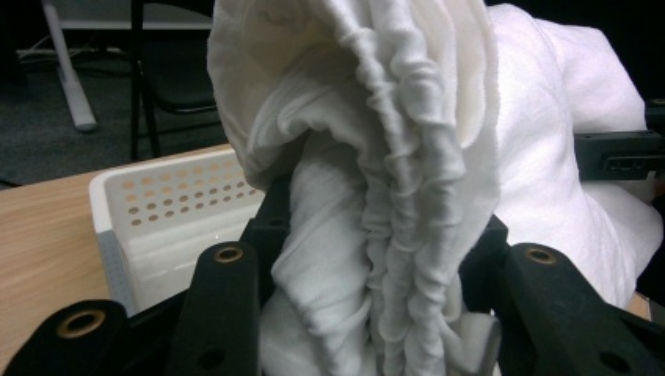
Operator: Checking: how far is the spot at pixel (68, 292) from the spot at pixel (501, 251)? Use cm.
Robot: 34.1 cm
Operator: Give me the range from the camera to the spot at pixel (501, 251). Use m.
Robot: 0.074 m
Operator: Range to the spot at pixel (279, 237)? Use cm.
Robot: 7.6 cm
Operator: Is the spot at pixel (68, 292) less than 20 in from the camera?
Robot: yes
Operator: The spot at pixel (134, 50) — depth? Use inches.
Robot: 32.8 in
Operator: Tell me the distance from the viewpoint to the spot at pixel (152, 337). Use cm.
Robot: 6.5 cm
